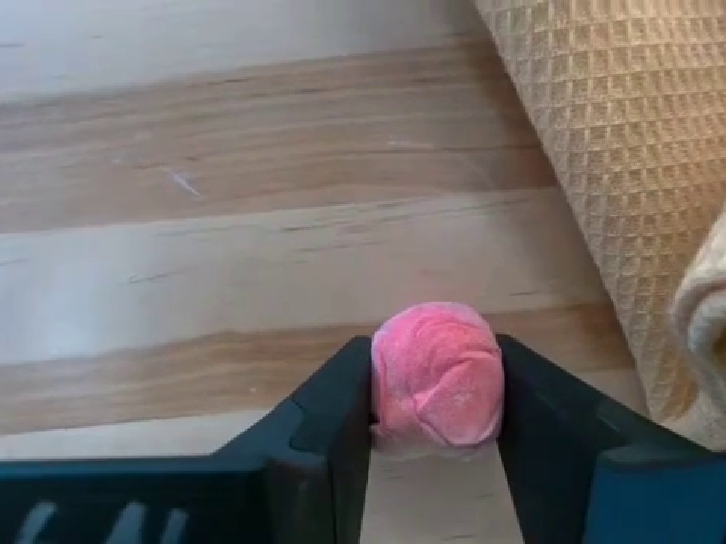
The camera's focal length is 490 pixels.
Query: Next: the tan cloth at (652, 180) or the spot at (24, 234), which is closer to the camera?
Result: The tan cloth at (652, 180)
Query: What's the z-distance of the spot at (462, 414) from the camera? A rough figure will do.
Result: 86 mm
Query: How far does the spot at (501, 417) lie from the point of view of this shot? A rough figure will do.
Result: 89 mm
Query: Which has the larger distance to the camera, the spot at (661, 123) or the spot at (632, 449)?
Result: The spot at (661, 123)
Query: How far from the spot at (462, 414) is the tan cloth at (652, 180)? A rough figure will do.
Result: 57 mm
Query: What depth would a depth sensor at the camera report for the spot at (471, 443)? A rough figure will do.
Result: 87 mm
